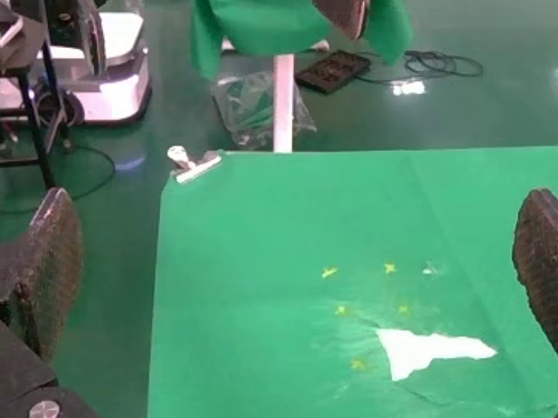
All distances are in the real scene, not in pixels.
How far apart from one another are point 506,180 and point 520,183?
0.084ft

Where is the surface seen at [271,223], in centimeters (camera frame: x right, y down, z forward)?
(-1.5, 2.5, 118.7)

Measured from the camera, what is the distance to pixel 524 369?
0.94m

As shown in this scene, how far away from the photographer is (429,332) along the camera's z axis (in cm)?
98.9

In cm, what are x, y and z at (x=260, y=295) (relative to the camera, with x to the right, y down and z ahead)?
(-3.0, 13.2, 104.2)

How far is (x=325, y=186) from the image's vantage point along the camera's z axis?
1.28m

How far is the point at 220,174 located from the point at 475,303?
537mm

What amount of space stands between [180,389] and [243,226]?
35.9 centimetres

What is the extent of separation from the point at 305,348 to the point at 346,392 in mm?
91

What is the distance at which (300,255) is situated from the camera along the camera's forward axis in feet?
3.66

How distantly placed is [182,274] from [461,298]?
437 millimetres

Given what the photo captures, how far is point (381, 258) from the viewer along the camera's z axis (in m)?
1.12

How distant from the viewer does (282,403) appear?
881 mm

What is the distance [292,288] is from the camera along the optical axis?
3.466ft

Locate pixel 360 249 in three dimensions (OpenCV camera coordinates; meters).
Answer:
(0.134, 0.067, 1.134)

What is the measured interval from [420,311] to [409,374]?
126mm

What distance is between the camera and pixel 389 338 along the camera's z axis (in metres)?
0.97

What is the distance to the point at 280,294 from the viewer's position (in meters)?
1.04
